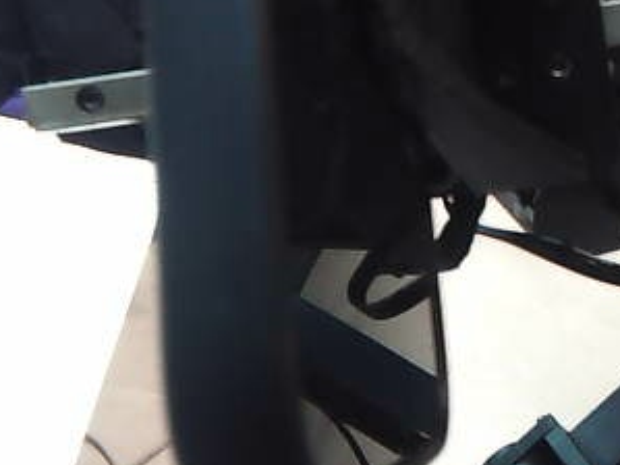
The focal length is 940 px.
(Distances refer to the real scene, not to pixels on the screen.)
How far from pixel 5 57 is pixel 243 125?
33.03 inches

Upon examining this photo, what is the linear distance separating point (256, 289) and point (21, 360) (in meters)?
0.590

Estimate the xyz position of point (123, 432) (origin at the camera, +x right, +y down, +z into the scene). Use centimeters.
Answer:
(-30.9, 33.5, 170.2)

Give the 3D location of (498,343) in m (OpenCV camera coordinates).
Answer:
(0.471, 0.281, 2.352)

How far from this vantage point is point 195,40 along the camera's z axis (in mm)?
79

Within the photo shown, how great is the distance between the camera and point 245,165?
0.250 ft

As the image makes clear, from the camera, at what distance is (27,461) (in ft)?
1.874

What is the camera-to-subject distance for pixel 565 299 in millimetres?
2666

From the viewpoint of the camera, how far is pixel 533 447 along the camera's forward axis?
1.766ft

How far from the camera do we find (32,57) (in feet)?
2.842

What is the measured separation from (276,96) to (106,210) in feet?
2.413

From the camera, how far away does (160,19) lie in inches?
3.12

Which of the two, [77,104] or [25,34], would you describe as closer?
[77,104]

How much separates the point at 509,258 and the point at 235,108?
274.9 cm

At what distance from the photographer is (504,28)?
0.183 m

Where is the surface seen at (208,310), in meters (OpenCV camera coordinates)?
(-0.008, 0.006, 0.075)

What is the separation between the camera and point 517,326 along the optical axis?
245.3 centimetres

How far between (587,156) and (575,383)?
226.0cm
